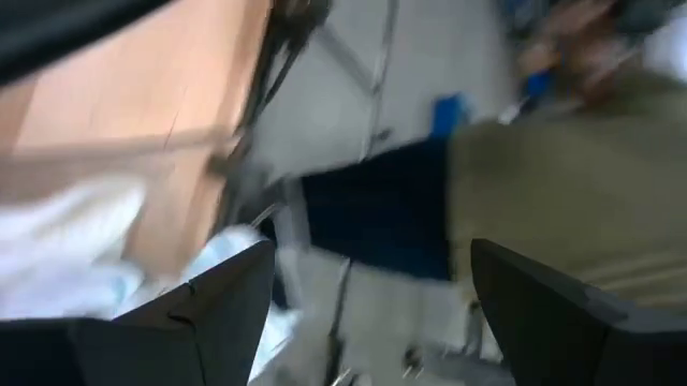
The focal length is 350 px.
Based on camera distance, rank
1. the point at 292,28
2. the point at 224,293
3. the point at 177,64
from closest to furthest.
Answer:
the point at 224,293 → the point at 177,64 → the point at 292,28

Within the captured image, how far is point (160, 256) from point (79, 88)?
11.5 centimetres

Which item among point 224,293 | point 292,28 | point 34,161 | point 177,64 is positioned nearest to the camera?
point 224,293

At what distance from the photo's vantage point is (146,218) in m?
0.23

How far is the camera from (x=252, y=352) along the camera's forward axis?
87 mm

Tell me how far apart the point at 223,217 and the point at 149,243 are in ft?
0.20

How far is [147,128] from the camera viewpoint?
0.761ft

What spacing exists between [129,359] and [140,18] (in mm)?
248

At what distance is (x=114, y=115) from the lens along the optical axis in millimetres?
214

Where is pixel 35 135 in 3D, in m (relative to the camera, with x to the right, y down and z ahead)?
(-0.165, -0.032, 0.183)

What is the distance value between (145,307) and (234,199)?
23.4 cm

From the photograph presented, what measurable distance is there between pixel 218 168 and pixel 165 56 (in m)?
0.09

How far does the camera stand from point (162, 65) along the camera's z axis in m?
0.24

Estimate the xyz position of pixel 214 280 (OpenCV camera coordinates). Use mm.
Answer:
(-29, 18, 75)

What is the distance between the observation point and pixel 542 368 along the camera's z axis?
2.97 inches

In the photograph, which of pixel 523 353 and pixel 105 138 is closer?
pixel 523 353

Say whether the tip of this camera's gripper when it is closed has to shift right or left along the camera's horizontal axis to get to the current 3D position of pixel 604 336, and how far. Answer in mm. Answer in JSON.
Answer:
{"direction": "right", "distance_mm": 35}

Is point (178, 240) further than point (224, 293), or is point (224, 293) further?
point (178, 240)

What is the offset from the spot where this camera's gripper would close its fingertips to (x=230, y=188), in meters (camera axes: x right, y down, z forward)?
(-0.105, -0.026, 0.177)

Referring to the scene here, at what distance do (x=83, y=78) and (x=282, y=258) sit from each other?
0.16 metres

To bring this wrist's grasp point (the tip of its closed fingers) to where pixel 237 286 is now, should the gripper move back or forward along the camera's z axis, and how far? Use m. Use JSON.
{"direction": "back", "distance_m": 0.034}

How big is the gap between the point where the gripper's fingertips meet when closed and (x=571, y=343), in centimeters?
5.5

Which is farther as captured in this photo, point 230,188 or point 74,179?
point 230,188

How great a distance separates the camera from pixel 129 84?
222mm

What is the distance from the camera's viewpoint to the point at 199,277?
0.257 ft

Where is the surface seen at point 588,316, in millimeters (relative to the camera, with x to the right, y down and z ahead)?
(44, 22, 63)

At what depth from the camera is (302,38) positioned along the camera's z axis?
0.31 meters
